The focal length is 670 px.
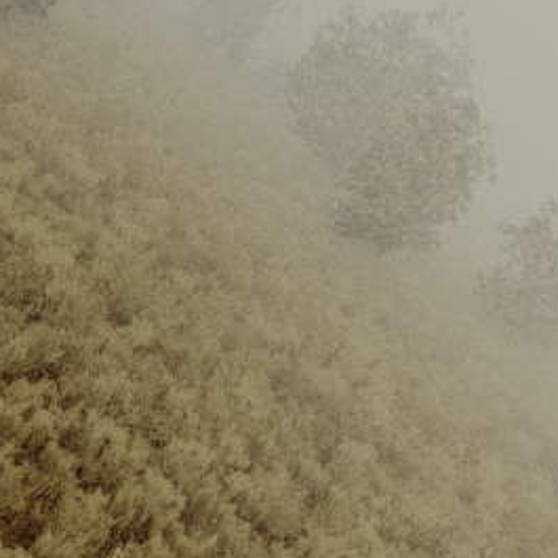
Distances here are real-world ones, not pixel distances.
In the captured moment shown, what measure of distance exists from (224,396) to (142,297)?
6.12ft

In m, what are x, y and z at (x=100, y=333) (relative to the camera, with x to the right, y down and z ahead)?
(-2.00, 0.55, 7.64)

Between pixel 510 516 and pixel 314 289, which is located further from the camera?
pixel 314 289

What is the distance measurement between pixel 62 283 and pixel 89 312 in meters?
0.46

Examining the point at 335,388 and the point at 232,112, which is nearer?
the point at 335,388

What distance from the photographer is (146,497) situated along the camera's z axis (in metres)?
6.29

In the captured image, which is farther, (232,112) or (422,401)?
(232,112)

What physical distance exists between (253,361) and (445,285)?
11682 millimetres

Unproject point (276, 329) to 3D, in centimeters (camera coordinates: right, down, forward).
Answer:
(-6, 72, 1109)

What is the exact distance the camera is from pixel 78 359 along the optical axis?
7551 mm

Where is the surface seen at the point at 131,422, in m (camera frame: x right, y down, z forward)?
(-1.38, 1.27, 6.54)

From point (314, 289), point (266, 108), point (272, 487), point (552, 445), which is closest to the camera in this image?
point (272, 487)

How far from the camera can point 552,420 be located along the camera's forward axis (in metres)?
15.5

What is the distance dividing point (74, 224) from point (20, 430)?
3.84m

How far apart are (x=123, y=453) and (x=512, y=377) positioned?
42.6 ft

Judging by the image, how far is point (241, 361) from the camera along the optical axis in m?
9.47

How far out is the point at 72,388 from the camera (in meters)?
6.96

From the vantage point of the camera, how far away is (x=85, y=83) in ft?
55.3

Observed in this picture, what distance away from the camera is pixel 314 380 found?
377 inches

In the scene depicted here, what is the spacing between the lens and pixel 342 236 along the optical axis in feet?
60.3

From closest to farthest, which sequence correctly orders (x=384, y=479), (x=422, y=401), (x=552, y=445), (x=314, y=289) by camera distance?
(x=384, y=479) < (x=422, y=401) < (x=314, y=289) < (x=552, y=445)

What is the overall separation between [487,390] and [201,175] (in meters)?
7.91
